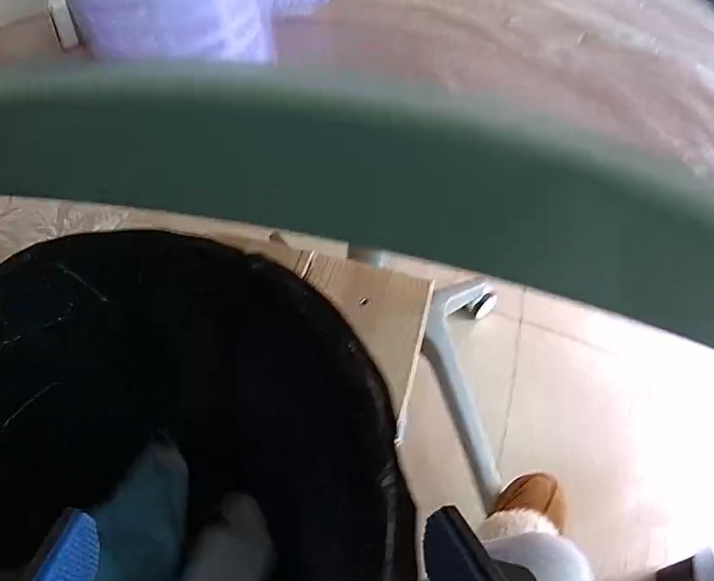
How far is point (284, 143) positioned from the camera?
106 millimetres

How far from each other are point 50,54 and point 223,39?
103 mm

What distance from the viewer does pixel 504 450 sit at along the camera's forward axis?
36.51 inches

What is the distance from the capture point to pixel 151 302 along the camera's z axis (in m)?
0.238

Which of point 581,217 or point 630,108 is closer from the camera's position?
point 581,217

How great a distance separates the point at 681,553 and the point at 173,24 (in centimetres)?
115.1

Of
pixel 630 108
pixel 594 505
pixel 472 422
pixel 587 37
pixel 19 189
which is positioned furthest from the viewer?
pixel 594 505

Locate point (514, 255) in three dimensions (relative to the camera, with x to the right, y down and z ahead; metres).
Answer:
(0.035, -0.009, 0.114)

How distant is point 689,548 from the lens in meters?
0.826

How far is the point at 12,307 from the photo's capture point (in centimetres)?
21.2

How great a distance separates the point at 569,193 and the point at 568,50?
0.364 feet

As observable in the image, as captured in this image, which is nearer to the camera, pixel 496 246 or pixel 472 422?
pixel 496 246

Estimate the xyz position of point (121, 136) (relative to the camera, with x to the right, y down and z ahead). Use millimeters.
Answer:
(-53, -38, 111)

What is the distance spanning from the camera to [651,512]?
34.53 inches

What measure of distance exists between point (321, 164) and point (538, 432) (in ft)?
3.186

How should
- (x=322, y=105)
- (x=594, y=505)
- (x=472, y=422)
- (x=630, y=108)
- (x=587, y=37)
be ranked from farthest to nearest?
(x=594, y=505)
(x=472, y=422)
(x=587, y=37)
(x=630, y=108)
(x=322, y=105)

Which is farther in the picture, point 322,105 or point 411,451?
point 411,451

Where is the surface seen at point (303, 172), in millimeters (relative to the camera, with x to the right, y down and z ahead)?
(-11, -25, 111)

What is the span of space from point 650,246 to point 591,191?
0.77 inches

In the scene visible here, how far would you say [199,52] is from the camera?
10.5cm

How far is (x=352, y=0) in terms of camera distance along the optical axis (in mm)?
183

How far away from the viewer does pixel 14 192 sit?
0.131 m

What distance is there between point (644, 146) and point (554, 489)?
2.255ft
